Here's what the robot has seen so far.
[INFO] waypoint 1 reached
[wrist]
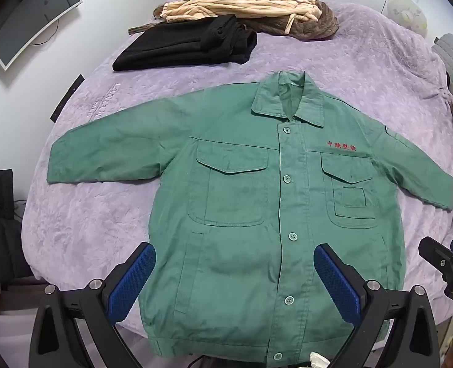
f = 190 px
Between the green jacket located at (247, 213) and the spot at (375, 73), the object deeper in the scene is the spot at (375, 73).
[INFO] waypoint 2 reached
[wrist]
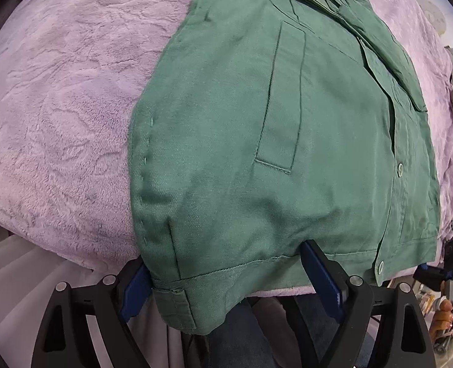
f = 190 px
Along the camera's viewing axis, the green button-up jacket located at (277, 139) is 0.106 m out.
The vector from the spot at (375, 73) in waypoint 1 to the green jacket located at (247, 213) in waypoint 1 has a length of 0.713 m.
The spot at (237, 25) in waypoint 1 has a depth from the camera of 0.480 m.
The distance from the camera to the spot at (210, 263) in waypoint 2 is 0.089 m.
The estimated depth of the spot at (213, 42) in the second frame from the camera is 0.095 m.
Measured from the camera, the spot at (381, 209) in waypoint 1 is 0.307 m away.
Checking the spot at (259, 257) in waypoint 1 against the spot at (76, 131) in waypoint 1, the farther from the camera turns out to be the spot at (76, 131) in waypoint 1.
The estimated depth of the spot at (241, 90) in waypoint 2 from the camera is 0.101 m.
